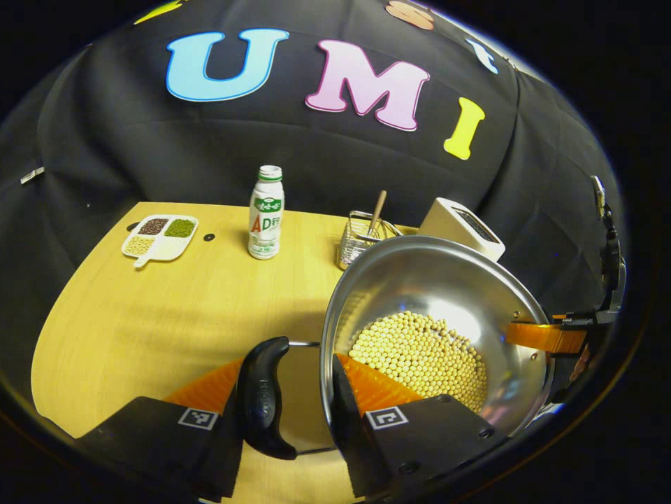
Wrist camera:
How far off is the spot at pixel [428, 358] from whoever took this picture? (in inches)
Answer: 7.5 in.
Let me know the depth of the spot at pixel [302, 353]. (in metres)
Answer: Roughly 0.297 m from the viewpoint.
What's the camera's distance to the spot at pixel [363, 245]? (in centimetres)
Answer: Looks like 45.1 cm.
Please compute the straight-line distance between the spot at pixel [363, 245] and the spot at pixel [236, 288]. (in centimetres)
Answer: Straight line: 26.1 cm.
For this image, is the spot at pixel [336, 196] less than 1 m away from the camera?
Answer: yes
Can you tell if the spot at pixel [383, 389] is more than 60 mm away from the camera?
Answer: yes
